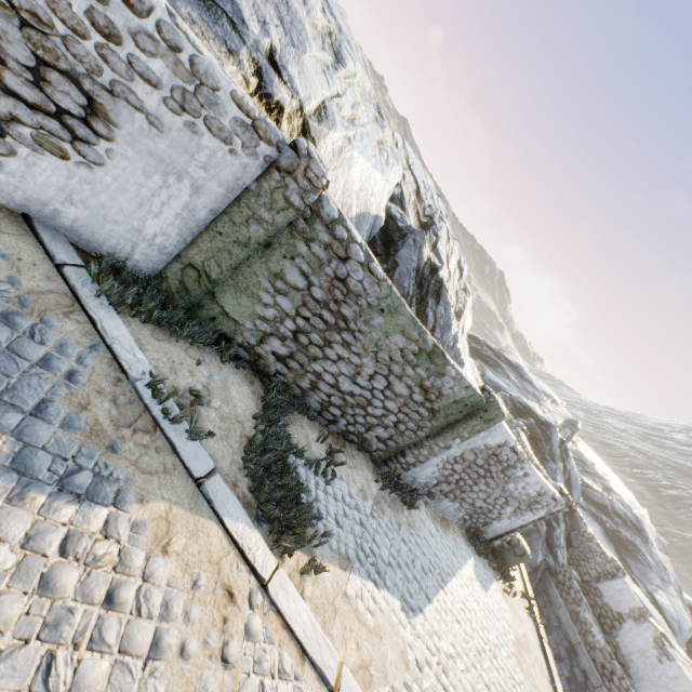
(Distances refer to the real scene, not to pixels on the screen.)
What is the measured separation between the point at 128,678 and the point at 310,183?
526 cm

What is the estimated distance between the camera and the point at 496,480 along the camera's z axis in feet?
31.5

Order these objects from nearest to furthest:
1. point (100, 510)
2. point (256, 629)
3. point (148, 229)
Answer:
point (100, 510), point (256, 629), point (148, 229)

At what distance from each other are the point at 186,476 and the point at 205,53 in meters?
4.67

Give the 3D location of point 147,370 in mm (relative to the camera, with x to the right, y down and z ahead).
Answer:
(-2524, 310, 4402)

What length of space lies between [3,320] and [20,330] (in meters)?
0.15

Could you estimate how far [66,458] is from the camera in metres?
3.16

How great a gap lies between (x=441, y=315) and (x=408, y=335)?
11.2 ft

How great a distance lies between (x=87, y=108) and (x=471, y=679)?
34.9 feet

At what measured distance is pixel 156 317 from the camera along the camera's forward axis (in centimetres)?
495

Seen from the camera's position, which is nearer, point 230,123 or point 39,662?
point 39,662

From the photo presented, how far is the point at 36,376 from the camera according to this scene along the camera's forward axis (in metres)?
3.35

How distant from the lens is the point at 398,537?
288 inches

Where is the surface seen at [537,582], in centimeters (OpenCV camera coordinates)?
(1002, 1233, 1806)

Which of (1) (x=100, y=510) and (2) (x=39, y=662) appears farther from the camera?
(1) (x=100, y=510)

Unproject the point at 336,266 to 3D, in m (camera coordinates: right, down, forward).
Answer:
(-0.14, -1.25, 5.43)

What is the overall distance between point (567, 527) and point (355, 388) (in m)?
20.2

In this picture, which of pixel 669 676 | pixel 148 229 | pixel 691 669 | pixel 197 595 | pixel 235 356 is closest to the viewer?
pixel 197 595

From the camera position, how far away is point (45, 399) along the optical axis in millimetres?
3305

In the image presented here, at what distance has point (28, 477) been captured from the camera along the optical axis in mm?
2863

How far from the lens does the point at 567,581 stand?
57.5 feet

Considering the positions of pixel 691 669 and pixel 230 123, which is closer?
pixel 230 123

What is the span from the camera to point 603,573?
1747cm
